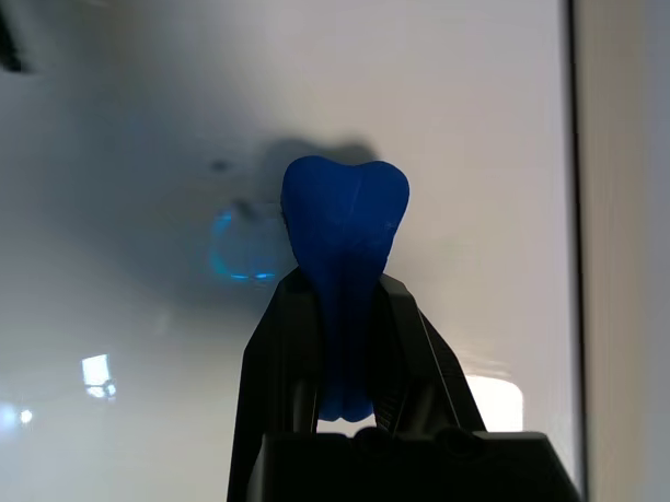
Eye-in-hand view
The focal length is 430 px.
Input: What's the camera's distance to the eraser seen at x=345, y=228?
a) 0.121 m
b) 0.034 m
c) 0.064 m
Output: a
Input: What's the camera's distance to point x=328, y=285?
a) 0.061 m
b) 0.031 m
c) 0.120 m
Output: c
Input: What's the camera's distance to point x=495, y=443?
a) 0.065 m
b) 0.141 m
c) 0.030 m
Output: a
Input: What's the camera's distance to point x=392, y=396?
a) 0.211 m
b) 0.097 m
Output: b
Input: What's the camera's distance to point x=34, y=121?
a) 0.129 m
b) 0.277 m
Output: a
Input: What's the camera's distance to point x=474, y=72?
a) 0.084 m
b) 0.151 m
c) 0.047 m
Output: b
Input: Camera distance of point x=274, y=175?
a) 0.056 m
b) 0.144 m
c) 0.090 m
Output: b
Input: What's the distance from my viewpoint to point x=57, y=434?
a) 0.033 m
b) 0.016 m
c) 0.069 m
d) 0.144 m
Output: d
